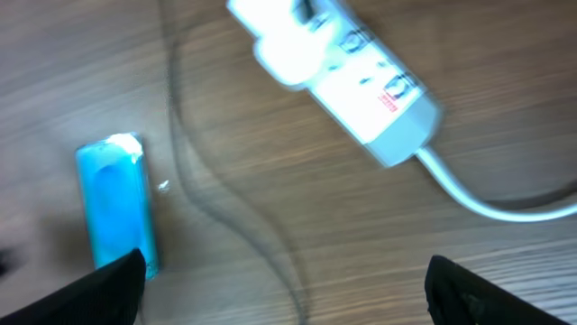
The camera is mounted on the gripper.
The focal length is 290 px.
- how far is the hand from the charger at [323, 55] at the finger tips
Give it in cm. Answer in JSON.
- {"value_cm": 17.1}
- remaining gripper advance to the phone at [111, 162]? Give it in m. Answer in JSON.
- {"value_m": 0.194}
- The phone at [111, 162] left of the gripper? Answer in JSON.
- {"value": true}
